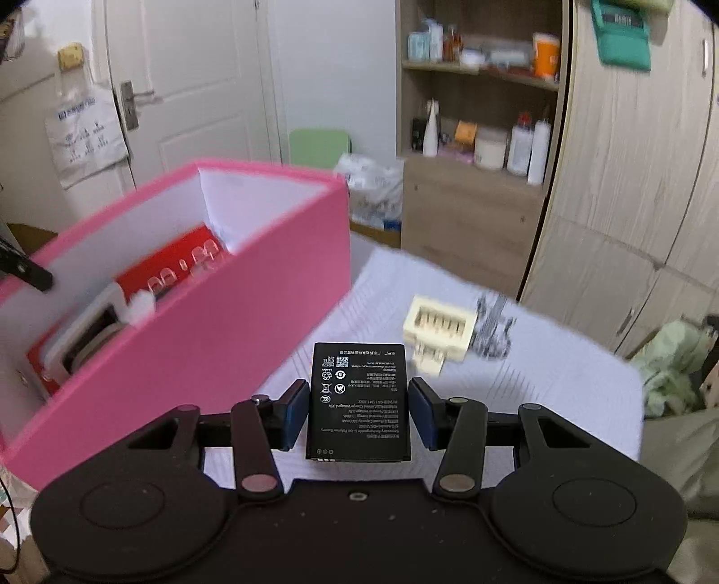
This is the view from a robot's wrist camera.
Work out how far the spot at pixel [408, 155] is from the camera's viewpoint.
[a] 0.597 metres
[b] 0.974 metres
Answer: b
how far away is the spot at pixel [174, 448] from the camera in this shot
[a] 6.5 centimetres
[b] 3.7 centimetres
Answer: a
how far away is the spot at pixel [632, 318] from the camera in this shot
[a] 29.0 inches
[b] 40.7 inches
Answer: a
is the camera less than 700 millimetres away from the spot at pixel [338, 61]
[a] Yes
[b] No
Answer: b
